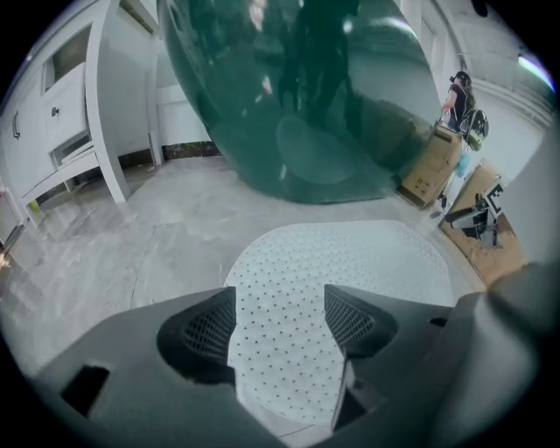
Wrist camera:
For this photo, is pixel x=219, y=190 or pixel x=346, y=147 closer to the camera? Pixel x=346, y=147
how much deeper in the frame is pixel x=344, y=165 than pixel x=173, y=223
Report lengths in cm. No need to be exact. 4 cm
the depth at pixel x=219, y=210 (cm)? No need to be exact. 33 cm
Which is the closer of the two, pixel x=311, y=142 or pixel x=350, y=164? Pixel x=311, y=142
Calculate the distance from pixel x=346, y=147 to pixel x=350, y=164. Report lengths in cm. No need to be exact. 6 cm
